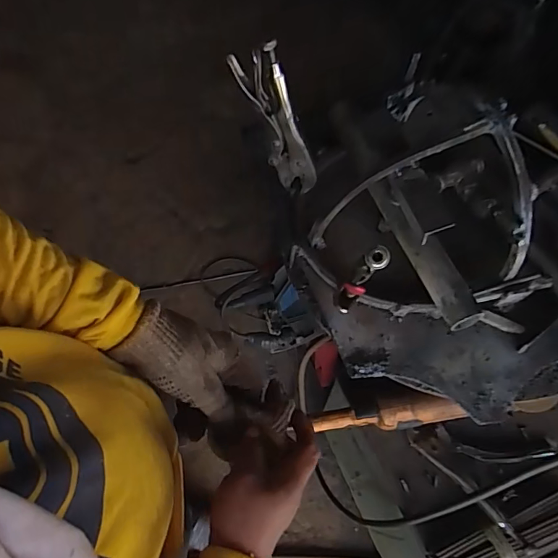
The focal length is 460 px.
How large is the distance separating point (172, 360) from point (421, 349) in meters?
0.258

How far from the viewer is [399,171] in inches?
18.16

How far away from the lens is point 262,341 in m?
0.980

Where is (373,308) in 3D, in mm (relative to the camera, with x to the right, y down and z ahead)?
(94, 35, 496)

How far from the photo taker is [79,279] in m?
0.347

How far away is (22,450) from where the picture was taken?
221mm

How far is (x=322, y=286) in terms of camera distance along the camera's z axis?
1.667ft

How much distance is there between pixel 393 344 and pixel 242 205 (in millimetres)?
1123

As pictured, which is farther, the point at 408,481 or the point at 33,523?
the point at 408,481

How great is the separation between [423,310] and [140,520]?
34.2 cm

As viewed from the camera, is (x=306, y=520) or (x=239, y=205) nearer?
(x=306, y=520)

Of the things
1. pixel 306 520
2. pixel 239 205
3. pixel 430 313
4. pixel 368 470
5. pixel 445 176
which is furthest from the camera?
pixel 239 205

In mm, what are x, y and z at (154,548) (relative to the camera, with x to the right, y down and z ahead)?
(-88, 189, 289)

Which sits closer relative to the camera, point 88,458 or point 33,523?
point 33,523

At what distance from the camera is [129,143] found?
1.679 metres

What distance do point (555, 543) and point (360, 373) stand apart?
0.457m

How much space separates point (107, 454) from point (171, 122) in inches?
66.48

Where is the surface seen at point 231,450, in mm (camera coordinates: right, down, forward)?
(-44, 154, 388)

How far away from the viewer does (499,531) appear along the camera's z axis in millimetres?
654

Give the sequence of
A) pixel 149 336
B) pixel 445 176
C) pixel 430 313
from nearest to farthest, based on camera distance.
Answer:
pixel 149 336
pixel 430 313
pixel 445 176

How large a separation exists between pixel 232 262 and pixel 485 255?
3.251ft

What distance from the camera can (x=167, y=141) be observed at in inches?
66.35

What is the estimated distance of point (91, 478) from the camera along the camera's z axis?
0.828 feet
